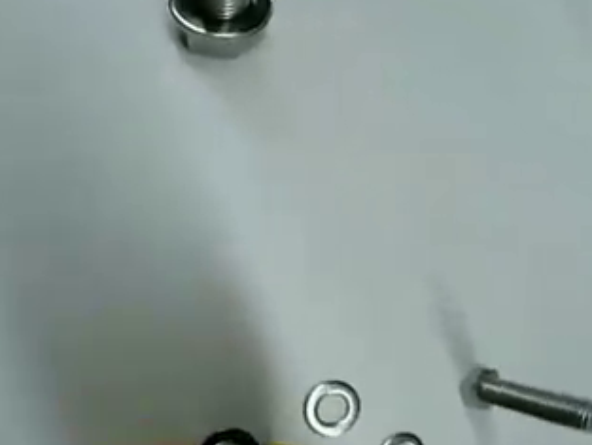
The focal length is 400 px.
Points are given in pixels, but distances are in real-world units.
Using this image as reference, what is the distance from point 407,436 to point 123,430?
0.323 feet

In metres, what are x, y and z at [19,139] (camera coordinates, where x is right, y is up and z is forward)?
(-0.095, 0.033, 0.115)

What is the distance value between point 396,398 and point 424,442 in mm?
23

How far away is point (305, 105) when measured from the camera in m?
0.14

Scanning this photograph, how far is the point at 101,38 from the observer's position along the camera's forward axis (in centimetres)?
12.9

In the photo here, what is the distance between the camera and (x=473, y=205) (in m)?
0.15

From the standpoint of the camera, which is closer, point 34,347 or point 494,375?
point 34,347

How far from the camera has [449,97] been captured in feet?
0.52

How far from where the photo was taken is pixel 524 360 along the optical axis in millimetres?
144

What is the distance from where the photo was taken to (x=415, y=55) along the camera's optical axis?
0.16 meters

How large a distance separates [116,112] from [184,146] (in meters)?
0.03

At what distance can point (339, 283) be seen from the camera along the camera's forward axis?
0.13 meters

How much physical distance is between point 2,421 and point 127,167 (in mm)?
98

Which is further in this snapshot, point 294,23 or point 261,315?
point 294,23

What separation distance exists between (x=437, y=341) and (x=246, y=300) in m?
0.07

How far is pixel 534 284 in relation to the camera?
0.498 feet

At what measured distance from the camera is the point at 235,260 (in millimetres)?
124

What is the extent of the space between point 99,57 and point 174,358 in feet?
0.37

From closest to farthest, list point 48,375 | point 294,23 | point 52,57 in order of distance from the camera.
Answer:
point 48,375
point 52,57
point 294,23

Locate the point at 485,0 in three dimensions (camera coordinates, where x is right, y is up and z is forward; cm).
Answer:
(11.4, 12.7, 18.5)

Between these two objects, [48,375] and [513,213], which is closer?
[48,375]

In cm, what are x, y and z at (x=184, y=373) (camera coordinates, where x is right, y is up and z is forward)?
(-3.3, -4.6, 11.3)

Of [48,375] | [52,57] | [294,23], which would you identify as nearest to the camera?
[48,375]
